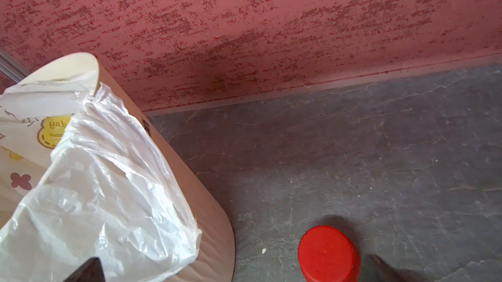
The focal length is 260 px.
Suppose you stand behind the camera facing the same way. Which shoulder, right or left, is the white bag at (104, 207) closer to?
left
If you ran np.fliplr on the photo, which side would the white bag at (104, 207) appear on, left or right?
right
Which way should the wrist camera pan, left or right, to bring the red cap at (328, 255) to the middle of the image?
right
